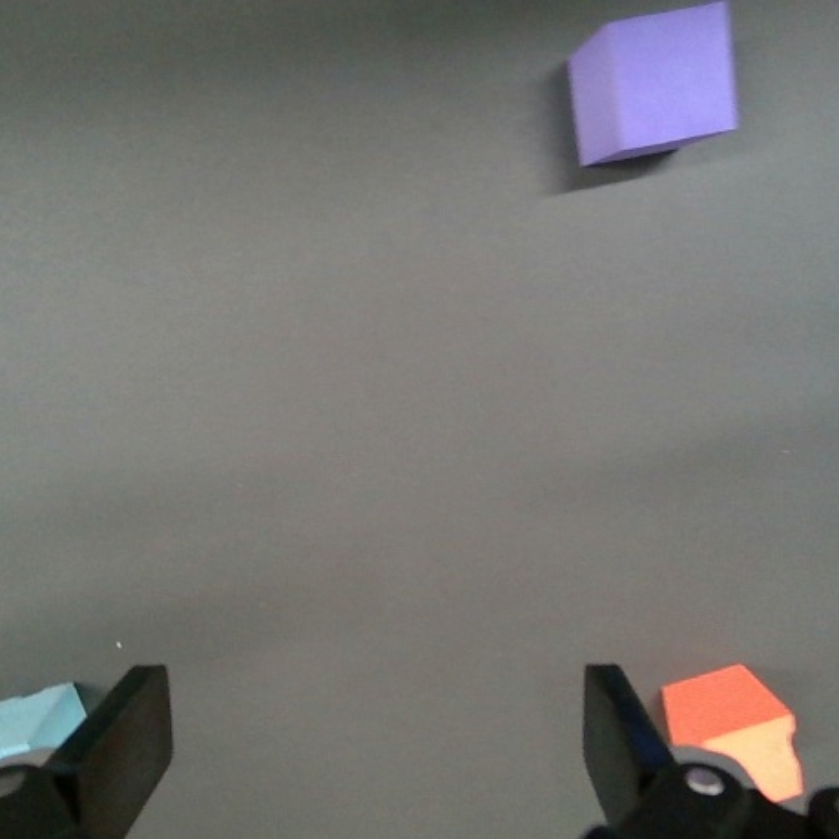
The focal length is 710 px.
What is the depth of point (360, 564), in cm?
45.7
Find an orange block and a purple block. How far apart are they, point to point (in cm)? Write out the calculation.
Orange block: pixel (728, 717), depth ~ 46.1 cm
Purple block: pixel (652, 82), depth ~ 35.0 cm
Gap across the image ~ 37.2 cm
Depth gap = 46.1 - 35.0 = 11.1 cm
Total distance = sqrt(gap across the image**2 + depth gap**2) = sqrt(37.2**2 + 11.1**2) = 38.8 cm
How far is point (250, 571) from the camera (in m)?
0.451
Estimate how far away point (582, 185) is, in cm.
41.4
